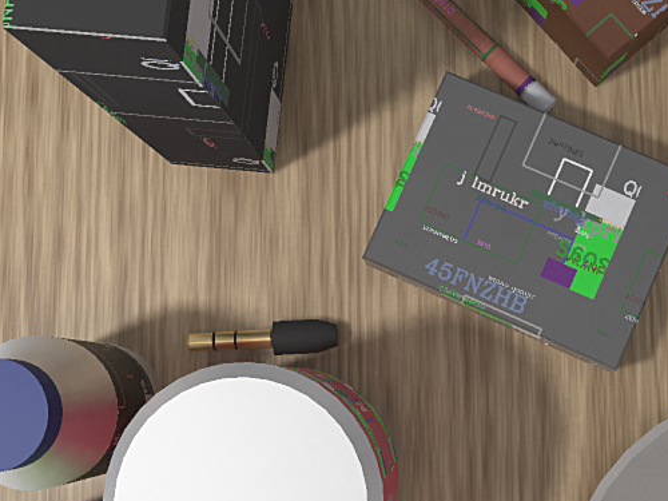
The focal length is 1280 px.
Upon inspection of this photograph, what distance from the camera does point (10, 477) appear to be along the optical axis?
36.4cm

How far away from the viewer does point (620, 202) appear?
1.358 ft

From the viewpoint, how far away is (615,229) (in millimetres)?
413

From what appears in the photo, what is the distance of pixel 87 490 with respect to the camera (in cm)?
44.7

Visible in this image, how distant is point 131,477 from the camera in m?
0.336

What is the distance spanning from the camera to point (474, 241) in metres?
0.417

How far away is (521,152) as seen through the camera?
0.418m

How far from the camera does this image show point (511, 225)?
416mm
